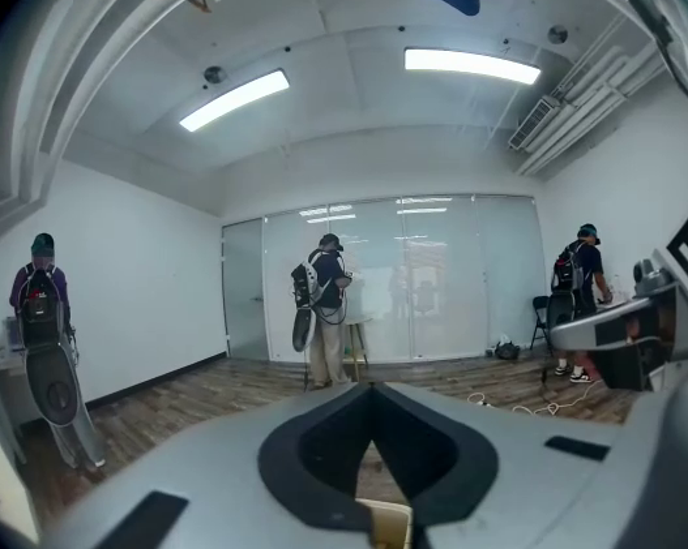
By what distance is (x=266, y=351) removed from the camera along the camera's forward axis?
2.99 metres

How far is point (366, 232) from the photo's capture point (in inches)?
108.06

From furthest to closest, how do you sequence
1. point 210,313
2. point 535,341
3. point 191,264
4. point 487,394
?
point 210,313
point 191,264
point 535,341
point 487,394

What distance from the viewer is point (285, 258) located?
9.836 feet

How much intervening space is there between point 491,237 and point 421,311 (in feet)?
4.83

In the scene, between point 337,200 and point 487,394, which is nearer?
point 487,394

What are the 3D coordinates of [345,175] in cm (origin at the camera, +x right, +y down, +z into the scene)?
(-0.2, -149.7, 281.3)

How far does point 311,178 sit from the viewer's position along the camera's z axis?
2.94 meters

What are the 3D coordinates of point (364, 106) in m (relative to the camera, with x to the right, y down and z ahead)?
(0.215, -2.195, 2.121)

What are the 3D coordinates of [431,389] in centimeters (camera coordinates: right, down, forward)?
(86.9, 117.4, 169.4)

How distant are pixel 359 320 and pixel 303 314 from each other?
2.138 ft

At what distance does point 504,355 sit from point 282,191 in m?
4.07

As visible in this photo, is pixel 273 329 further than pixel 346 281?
Yes

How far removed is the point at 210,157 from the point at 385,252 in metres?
3.33

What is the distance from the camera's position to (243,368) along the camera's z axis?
2.64 m

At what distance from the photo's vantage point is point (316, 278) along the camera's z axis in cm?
191.0

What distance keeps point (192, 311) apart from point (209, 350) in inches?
28.16

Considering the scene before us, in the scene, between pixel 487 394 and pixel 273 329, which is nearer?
pixel 487 394

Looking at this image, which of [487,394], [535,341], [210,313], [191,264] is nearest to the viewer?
[487,394]

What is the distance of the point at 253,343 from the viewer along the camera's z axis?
120.38 inches

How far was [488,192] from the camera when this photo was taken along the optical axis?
2.32 meters

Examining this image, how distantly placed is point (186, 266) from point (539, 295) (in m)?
5.27

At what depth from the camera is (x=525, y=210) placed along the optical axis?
218.4 cm
